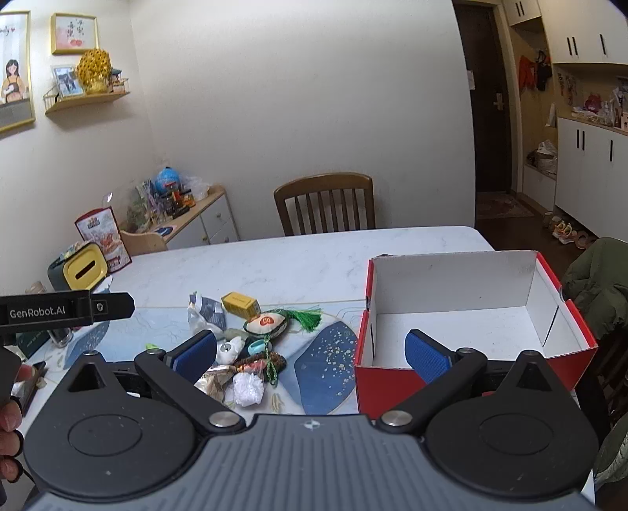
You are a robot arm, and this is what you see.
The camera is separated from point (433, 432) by 4.9 centimetres.
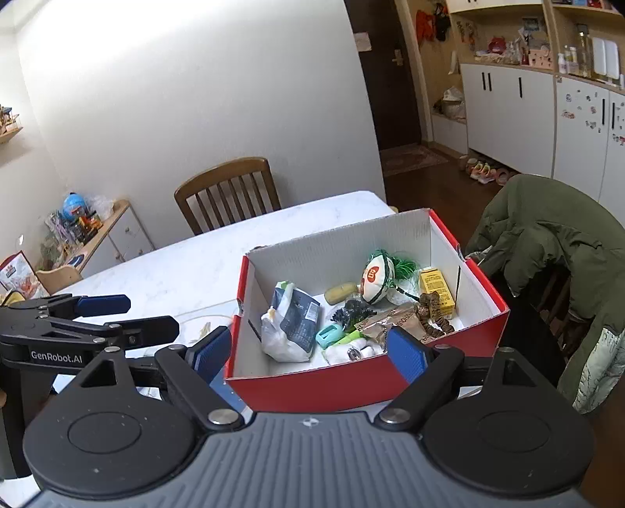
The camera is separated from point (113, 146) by 108.7 centimetres.
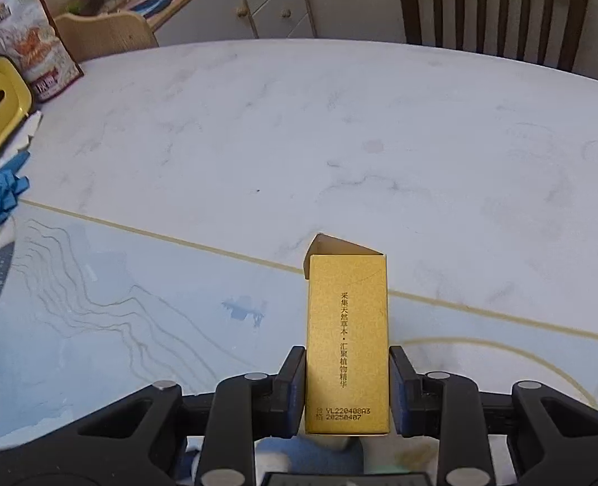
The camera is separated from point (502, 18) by 80.0 centimetres.
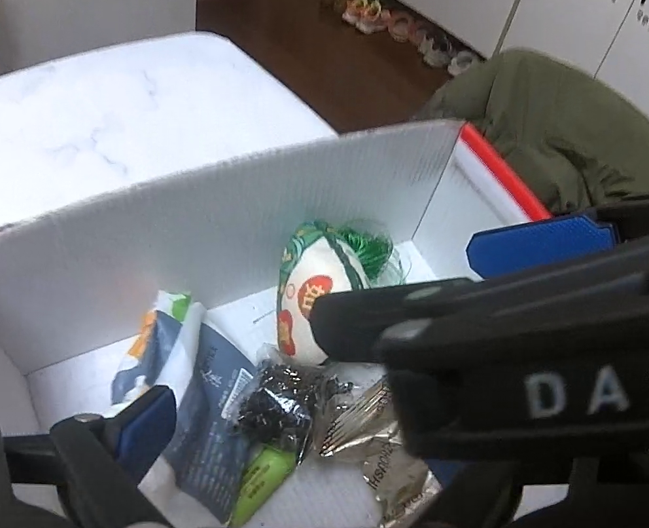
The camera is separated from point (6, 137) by 34.1 centimetres.
